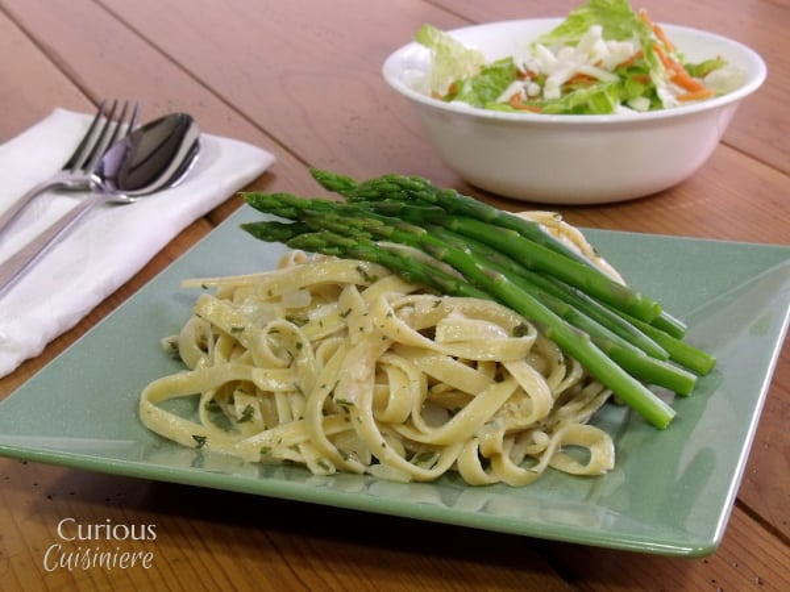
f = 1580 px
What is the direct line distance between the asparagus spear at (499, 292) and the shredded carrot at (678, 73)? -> 20.9 cm
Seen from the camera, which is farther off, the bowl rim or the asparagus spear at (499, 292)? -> The bowl rim
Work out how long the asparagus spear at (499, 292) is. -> 15.1 cm
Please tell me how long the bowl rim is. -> 16.0 cm
